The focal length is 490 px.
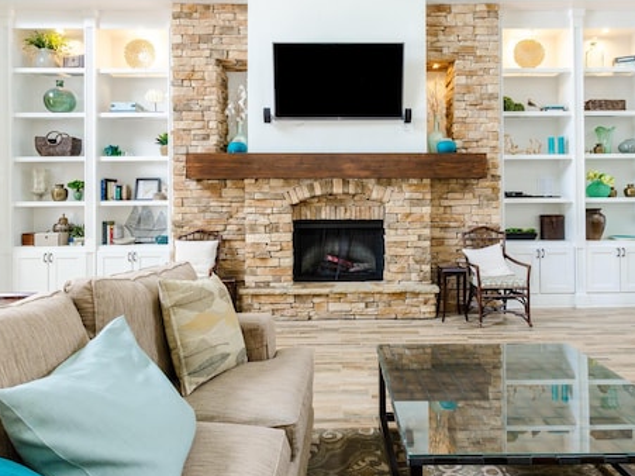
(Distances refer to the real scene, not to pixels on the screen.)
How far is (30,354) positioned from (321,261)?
410 cm

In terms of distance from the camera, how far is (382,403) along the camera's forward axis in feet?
7.65

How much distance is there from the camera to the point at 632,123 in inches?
210

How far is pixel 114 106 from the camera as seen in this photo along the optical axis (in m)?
5.23

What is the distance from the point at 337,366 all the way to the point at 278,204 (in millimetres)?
2053

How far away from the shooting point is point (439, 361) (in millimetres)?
2132

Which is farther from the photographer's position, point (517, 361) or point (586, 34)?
point (586, 34)

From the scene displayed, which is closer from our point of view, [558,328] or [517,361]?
[517,361]

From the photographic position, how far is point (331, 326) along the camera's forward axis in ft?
15.1

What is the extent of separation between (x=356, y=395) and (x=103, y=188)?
376cm

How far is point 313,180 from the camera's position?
195 inches

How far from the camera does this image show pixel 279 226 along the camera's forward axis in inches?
197

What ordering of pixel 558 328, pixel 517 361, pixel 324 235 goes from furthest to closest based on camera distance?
pixel 324 235
pixel 558 328
pixel 517 361

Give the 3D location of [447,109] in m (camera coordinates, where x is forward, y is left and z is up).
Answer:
(5.41, -1.45, 1.44)

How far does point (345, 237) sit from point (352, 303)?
72 cm

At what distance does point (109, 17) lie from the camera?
514cm

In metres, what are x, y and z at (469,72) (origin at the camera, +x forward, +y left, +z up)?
(5.03, -1.59, 1.73)

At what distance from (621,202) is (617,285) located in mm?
890

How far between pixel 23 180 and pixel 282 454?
17.0 feet

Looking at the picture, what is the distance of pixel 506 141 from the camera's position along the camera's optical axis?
531cm

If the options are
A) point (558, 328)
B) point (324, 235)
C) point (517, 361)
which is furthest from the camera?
point (324, 235)

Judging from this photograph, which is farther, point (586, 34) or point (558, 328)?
point (586, 34)

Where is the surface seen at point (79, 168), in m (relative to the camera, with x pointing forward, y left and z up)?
(5.47, 2.59, 0.77)
